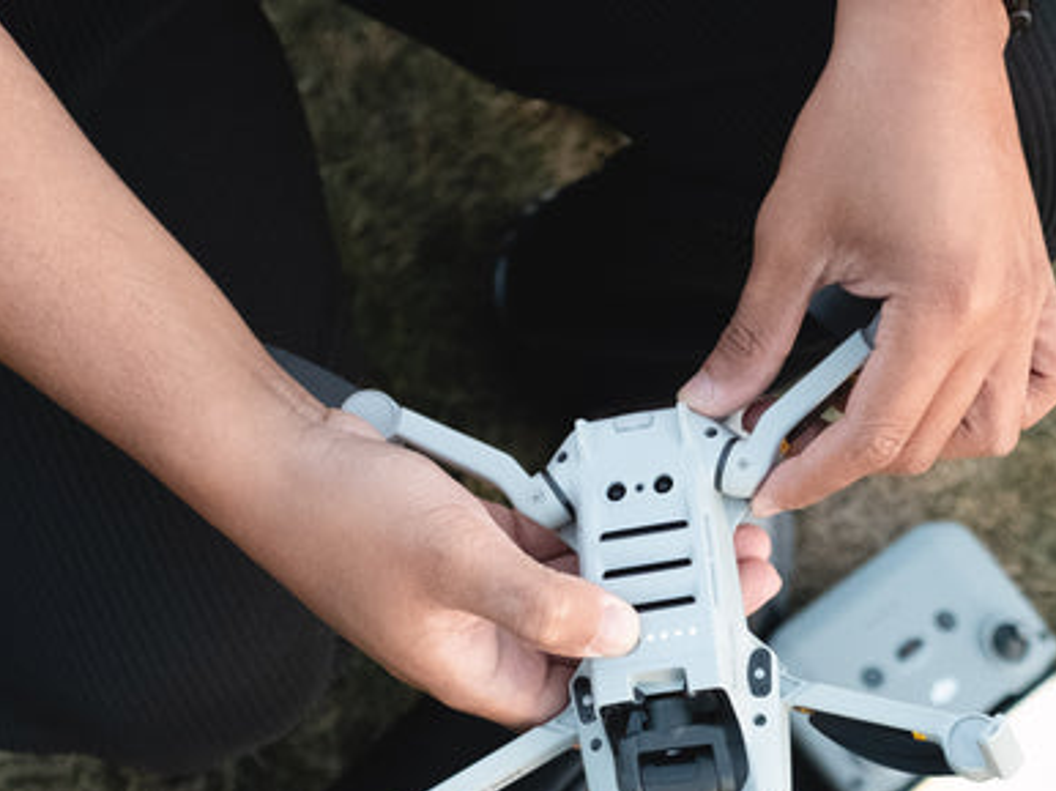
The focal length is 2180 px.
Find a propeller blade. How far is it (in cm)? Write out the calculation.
Position in the image: (885, 745)
Endpoints: (811, 718), (950, 767)
Size in pixels = √((950 − 811)² + (767 − 718)²) = 147 px
Physical size ≈ 4.9 cm
Distance = focal length × physical size / size in pixels = 2180 × 4.9 / 147 = 72.7 cm
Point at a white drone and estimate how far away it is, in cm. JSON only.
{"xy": [688, 658], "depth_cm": 70.1}
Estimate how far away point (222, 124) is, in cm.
85.2
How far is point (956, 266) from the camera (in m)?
0.731
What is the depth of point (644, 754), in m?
0.700
